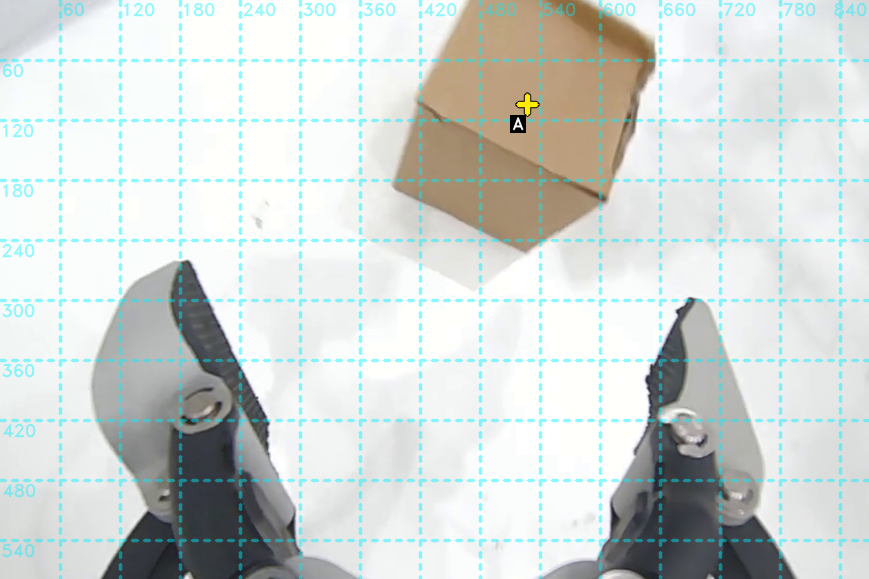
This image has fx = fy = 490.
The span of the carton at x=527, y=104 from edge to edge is 3.2 inches.
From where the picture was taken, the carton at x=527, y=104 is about 7.3 inches away.
